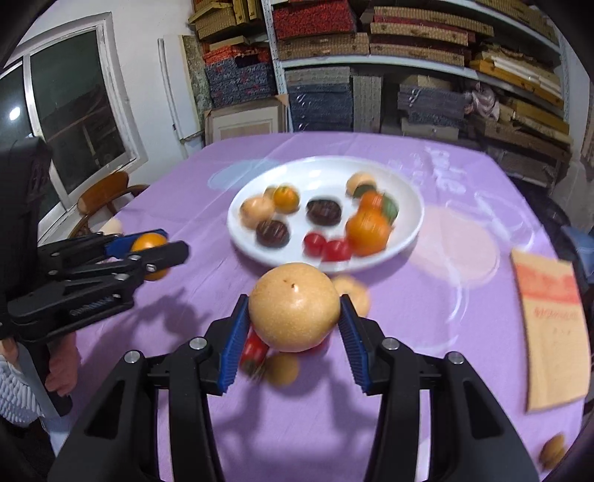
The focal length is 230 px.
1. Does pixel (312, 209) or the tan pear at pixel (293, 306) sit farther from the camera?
That would be pixel (312, 209).
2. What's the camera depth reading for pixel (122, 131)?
About 986 millimetres.
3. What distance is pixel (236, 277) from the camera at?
Looks like 253 millimetres.
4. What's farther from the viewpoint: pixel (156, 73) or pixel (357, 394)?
Pixel (156, 73).
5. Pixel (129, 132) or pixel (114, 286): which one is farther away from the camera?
Pixel (129, 132) sits farther back.
